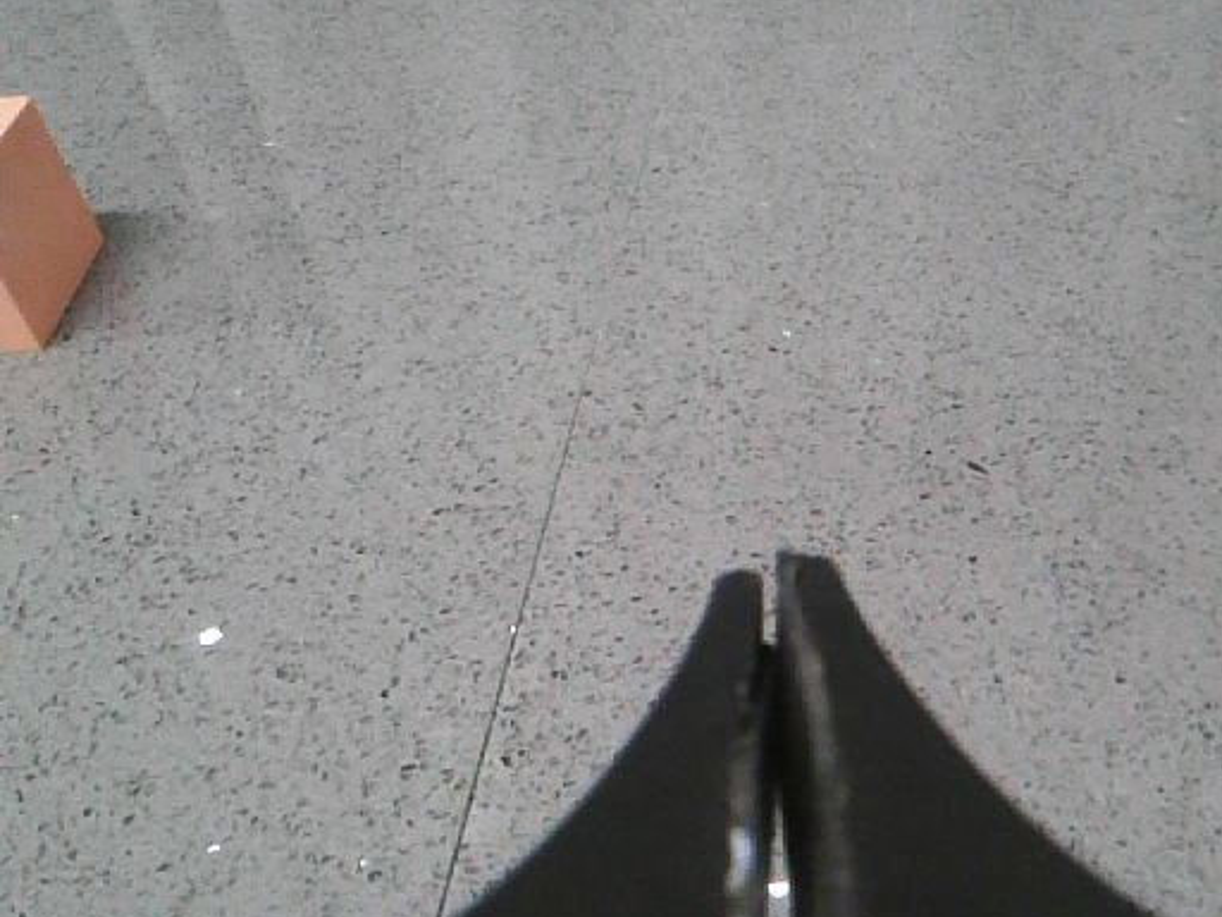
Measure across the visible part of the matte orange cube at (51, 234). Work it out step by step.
Real size ≈ 6.9 cm
Edge pixels: (51, 134), (51, 335)
Size in the image = 335 − 134 = 201 px
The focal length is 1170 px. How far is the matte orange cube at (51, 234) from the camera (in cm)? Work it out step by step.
Distance = focal length × real size / size in the image = 1170 × 6.9 / 201 = 40.2 cm
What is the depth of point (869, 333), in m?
0.392
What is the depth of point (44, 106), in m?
0.505
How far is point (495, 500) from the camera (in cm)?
34.0
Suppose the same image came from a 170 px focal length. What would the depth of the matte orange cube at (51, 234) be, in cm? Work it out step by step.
Distance = focal length × real size / size in the image = 170 × 6.9 / 201 = 5.8 cm
